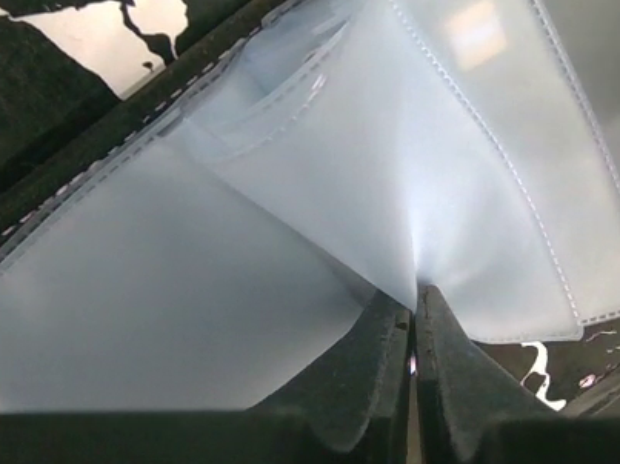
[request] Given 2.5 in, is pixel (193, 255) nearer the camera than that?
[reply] No
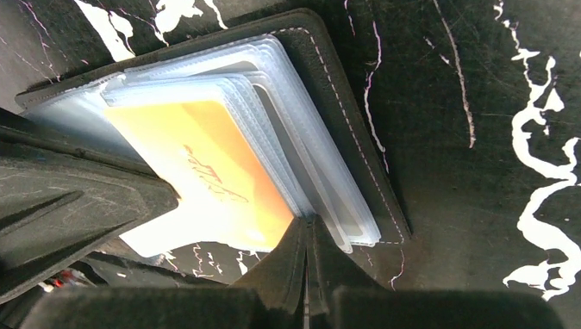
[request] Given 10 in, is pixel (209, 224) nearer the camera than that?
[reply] Yes
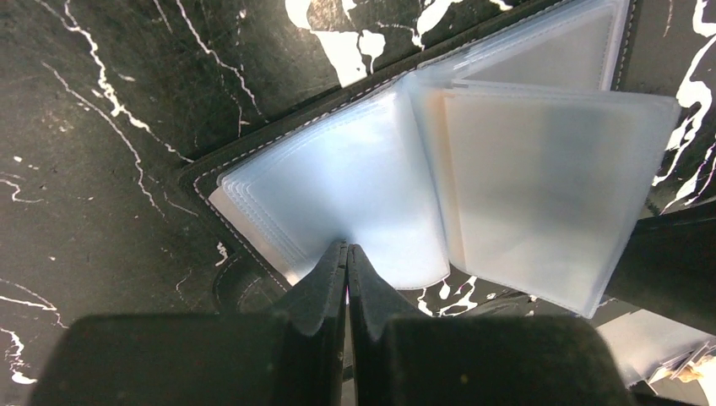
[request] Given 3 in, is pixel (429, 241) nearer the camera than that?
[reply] No
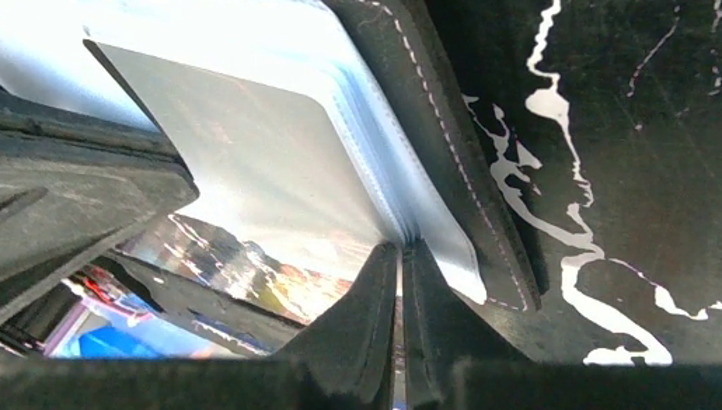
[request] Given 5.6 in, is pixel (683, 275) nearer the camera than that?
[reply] Yes
